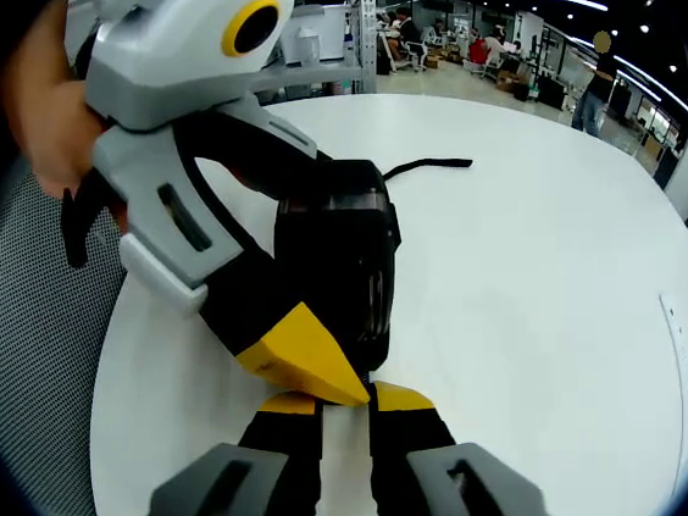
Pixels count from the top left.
Input: What is the distance between the black strap at (430, 162) and pixel (493, 245), measured point to point?
Output: ~10.9 centimeters
Input: Is it more than 9 centimeters from the camera to the black strap at (430, 162)? Return a boolean.
Output: True
Input: I need to know which is nearer the camera, pixel (414, 128) or pixel (379, 312).
Output: Pixel (379, 312)
Input: the tape measure at (334, 256) or pixel (493, 245) nearer to camera
Output: The tape measure at (334, 256)
